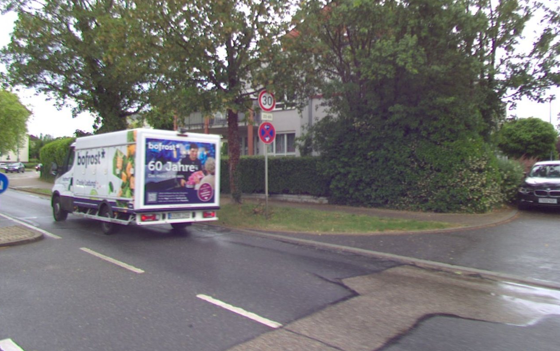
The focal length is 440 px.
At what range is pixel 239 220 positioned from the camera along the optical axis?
9.43m

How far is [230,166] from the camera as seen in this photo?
365 inches

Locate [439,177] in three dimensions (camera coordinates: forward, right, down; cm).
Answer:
(1292, 473, 7)

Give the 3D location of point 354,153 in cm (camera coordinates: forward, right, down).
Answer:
(1453, 247, -69)

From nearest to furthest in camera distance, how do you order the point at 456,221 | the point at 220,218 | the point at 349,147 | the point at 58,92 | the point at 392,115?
the point at 220,218 → the point at 456,221 → the point at 392,115 → the point at 349,147 → the point at 58,92

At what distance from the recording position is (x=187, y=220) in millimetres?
8578

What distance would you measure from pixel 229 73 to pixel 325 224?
17.0 feet

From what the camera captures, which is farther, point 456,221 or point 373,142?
point 373,142

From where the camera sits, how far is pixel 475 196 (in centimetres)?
1239

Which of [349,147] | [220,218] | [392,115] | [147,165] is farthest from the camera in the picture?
[349,147]

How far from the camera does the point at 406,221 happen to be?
1277 centimetres

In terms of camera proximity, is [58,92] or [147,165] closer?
[147,165]

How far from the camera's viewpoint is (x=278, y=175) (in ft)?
57.5

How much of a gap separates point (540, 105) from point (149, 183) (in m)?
12.5

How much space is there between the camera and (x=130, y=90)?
18.3 metres

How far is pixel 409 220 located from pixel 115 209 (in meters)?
8.02

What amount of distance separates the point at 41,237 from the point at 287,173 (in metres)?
8.70

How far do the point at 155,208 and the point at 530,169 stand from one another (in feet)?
39.8

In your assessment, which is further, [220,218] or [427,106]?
[427,106]

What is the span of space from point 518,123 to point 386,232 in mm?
8794

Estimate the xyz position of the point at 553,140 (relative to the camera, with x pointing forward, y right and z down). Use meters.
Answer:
(28.49, 18.14, -2.25)

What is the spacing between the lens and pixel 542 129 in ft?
94.2

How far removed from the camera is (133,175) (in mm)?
8951
